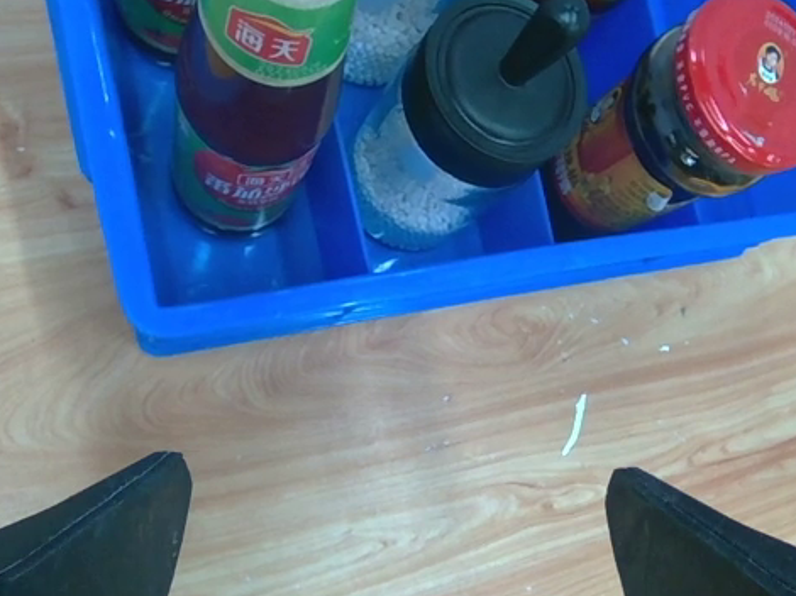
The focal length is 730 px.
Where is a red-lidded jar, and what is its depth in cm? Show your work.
Position in the image: (715, 119)
Edges: (650, 50), (712, 195)
Apparent span = √((712 − 650)² + (195 − 50)²) = 158 px
Physical span ≈ 5.7 cm
Depth = focal length × physical span / apparent span = 730 × 5.7 / 158 = 26.3 cm
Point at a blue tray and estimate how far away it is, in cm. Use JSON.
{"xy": [202, 283], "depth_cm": 31.6}
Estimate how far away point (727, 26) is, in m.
0.246
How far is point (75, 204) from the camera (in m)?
0.305
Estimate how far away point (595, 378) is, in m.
0.383
